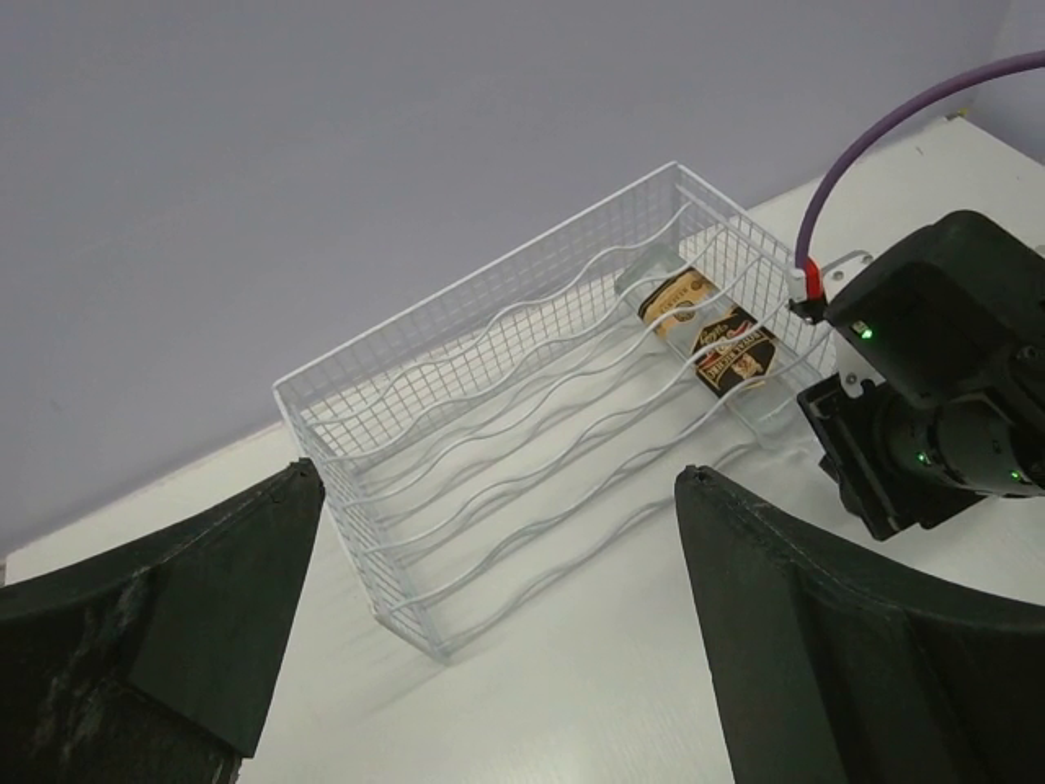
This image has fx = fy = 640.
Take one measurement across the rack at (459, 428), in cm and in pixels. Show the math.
True span ≈ 23.9 cm
Edges: (488, 265), (633, 526)
Span in the image = √((633 − 488)² + (526 − 265)²) = 299 px
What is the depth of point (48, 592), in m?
0.077
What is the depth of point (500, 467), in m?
0.564
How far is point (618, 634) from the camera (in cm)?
47.2
